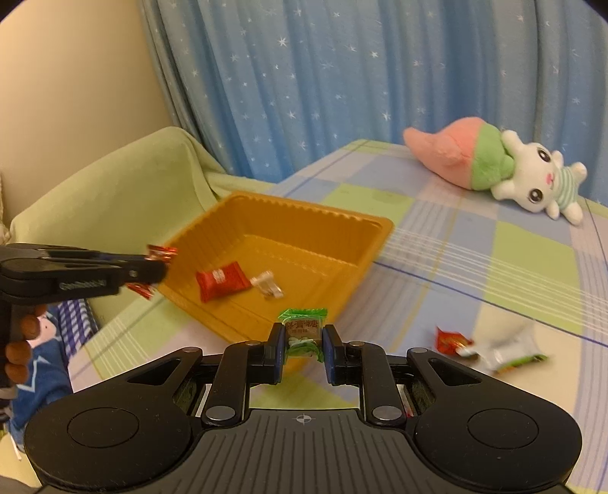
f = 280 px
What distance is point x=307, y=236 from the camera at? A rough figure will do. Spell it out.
Three hundred ninety-four millimetres.
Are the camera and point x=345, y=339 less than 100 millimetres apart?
No.
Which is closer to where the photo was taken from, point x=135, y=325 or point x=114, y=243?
Point x=135, y=325.
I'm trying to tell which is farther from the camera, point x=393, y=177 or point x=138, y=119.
Point x=138, y=119.
